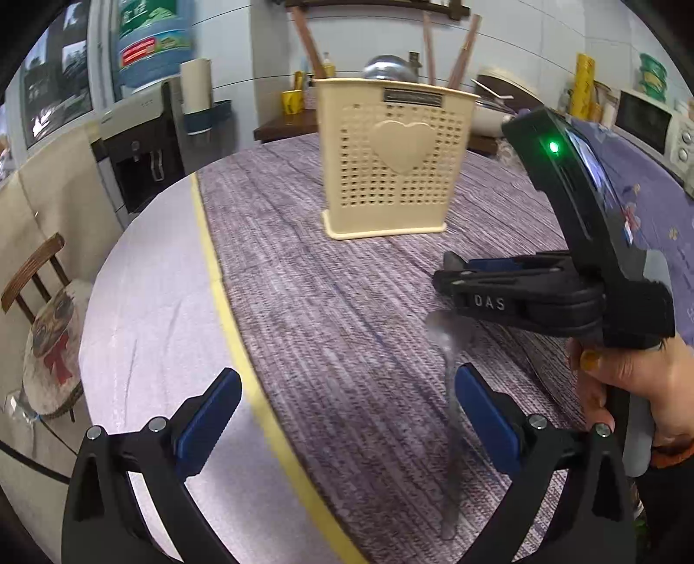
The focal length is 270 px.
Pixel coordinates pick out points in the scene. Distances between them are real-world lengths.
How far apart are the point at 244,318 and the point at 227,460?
106 millimetres

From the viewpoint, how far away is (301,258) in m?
0.240

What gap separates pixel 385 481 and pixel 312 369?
8.4 cm

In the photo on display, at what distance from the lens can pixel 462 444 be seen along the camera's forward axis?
0.421ft

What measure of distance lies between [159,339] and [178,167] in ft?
2.250

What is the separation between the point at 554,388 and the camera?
0.475 feet

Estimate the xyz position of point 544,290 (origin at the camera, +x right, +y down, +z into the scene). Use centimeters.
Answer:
(8.3, -0.1, 9.0)

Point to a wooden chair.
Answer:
(35, 278)

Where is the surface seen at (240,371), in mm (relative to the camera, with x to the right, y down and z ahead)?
(-72, 53, 162)

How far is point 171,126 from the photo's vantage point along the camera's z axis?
507 mm

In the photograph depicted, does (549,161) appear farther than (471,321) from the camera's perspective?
No

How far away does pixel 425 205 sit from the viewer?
0.819 feet

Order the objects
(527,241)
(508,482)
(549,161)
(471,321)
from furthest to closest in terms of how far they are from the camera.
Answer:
1. (527,241)
2. (471,321)
3. (508,482)
4. (549,161)

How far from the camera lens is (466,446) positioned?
127mm

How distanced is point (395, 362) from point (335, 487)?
89mm

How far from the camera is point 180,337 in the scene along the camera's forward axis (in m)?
0.177

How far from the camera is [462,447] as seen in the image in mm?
127

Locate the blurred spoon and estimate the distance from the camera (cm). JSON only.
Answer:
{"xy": [451, 347], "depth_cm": 17.5}

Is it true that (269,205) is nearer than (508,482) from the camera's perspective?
No
